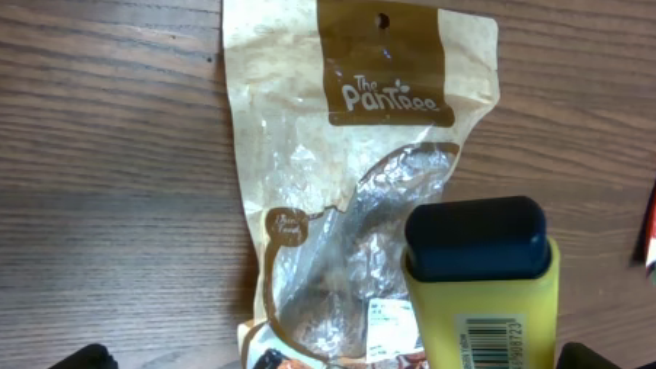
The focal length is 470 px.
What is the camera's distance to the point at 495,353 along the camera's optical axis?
0.282 feet

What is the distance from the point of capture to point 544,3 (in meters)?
0.280

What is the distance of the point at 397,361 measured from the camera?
285 millimetres

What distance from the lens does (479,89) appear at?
0.848 feet

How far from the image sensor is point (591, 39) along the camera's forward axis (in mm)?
305

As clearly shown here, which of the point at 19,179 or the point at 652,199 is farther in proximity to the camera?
the point at 652,199

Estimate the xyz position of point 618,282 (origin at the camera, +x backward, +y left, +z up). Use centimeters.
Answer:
(-41.6, -25.8, -8.7)

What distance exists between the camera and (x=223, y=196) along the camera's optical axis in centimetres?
23.6

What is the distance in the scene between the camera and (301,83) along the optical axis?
0.212 meters

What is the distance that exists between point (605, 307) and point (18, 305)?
0.447 meters

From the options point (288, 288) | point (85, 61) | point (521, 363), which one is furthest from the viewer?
point (288, 288)

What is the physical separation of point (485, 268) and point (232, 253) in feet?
0.618

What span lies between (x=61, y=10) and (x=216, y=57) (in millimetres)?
62

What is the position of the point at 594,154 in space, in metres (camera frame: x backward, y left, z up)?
(-0.344, -0.192, 0.021)

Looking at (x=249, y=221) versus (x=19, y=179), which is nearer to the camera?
(x=19, y=179)

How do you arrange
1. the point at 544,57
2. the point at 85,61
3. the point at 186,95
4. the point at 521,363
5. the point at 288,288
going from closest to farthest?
1. the point at 521,363
2. the point at 85,61
3. the point at 186,95
4. the point at 288,288
5. the point at 544,57

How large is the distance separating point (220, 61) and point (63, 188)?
8.9 centimetres

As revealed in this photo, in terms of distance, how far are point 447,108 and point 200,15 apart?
0.126m

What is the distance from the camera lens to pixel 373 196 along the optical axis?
24.8 cm

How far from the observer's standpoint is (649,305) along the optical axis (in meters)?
0.454

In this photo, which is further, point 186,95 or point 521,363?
point 186,95

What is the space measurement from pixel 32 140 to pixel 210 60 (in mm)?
81

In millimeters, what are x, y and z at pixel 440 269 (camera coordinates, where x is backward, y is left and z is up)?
(-80, -19, -14)
